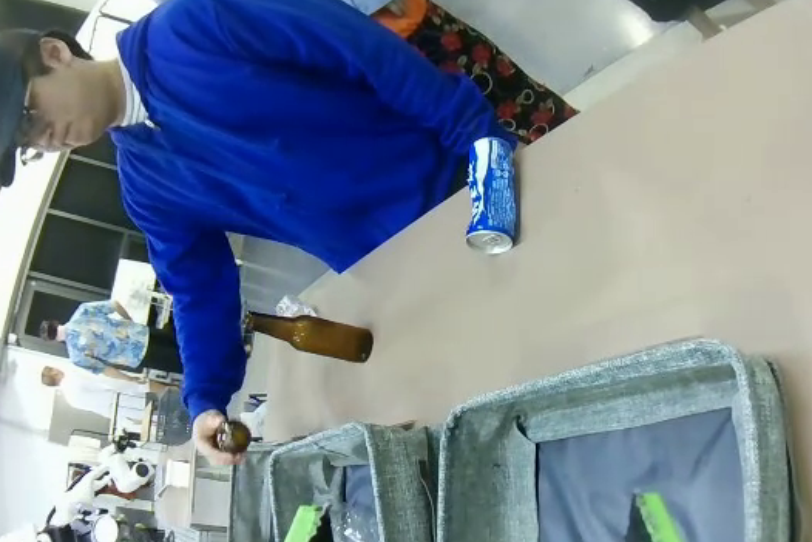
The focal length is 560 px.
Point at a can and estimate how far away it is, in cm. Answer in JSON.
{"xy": [491, 232], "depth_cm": 58.1}
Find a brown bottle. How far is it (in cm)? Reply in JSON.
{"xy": [312, 334], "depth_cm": 77.1}
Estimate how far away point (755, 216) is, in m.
0.379
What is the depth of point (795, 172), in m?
0.354
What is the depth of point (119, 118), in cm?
62.6
